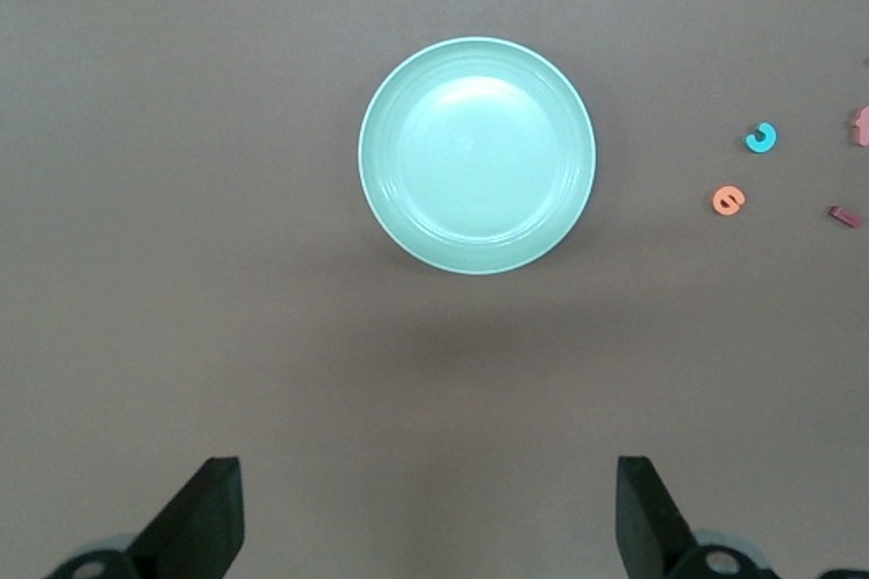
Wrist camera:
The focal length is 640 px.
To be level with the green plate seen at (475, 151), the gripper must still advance 39.2 centimeters.
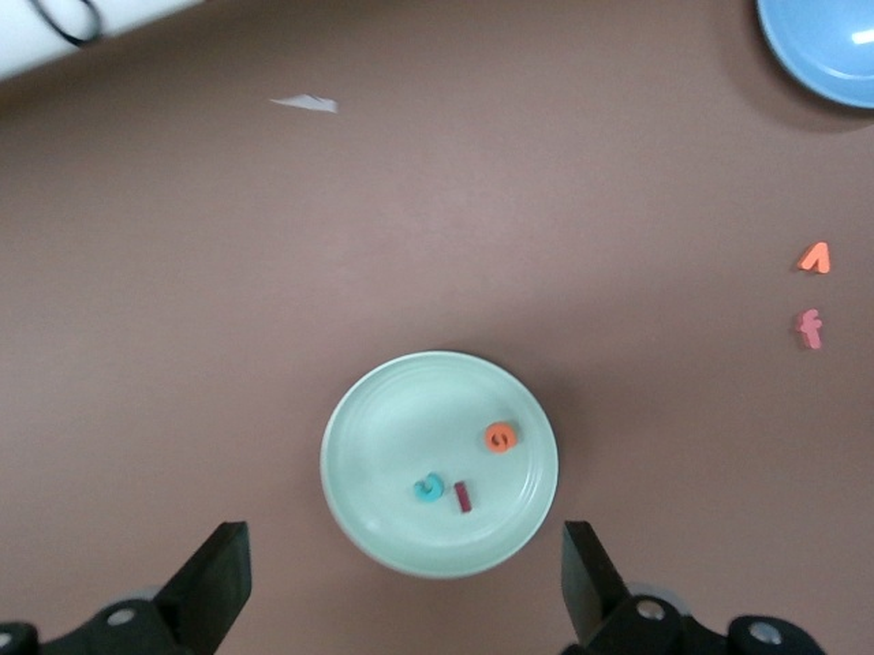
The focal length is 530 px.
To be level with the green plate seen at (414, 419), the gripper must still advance 29.2 centimeters.
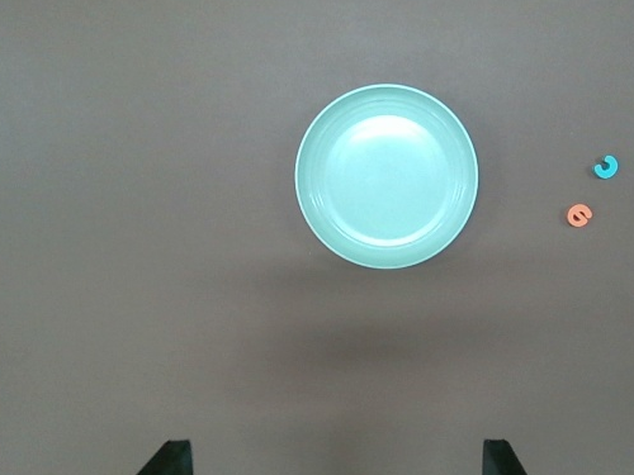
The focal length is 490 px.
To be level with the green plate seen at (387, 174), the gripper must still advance 39.7 centimeters.
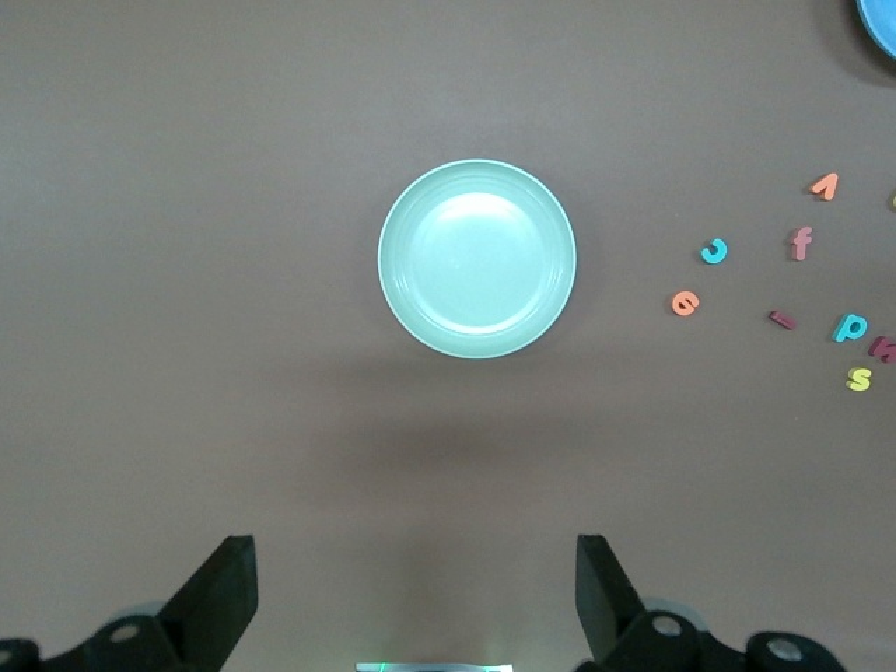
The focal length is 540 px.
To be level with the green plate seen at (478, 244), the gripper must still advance 40.5 centimeters.
